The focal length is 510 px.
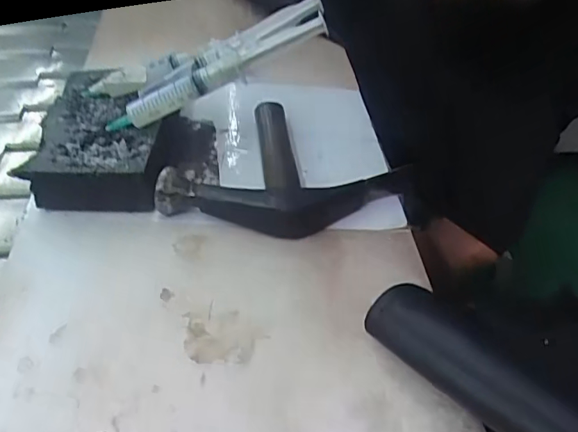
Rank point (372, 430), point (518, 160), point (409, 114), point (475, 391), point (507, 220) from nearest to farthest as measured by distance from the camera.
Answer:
point (475, 391), point (372, 430), point (409, 114), point (518, 160), point (507, 220)

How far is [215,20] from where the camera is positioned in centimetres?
62.9

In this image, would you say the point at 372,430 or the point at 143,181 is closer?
the point at 372,430

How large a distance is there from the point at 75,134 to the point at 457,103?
0.49 m

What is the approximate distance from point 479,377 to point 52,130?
11.56 inches

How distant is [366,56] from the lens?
434 mm

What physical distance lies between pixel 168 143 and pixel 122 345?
0.15 meters

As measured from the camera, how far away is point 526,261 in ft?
4.99

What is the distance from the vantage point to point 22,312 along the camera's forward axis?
0.28 m

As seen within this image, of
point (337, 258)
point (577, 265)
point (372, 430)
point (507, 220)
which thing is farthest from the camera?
point (577, 265)

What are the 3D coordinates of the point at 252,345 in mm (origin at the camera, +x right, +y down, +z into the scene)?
(-19, 68, 267)

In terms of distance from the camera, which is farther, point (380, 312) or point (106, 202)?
point (106, 202)

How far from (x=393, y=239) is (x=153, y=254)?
151 millimetres

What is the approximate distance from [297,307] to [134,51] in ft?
1.05

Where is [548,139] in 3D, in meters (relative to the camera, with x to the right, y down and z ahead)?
(0.436, -0.128, 0.860)

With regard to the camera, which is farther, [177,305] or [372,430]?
[177,305]

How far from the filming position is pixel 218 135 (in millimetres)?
390

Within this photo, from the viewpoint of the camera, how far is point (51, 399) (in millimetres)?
243

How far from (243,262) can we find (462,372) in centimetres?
13.8

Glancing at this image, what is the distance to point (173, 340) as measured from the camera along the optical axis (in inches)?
10.57

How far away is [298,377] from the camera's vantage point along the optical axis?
256 millimetres

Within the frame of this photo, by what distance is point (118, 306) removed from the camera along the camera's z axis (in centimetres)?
28.3

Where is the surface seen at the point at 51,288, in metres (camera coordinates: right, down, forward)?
(-0.135, 0.041, 0.288)
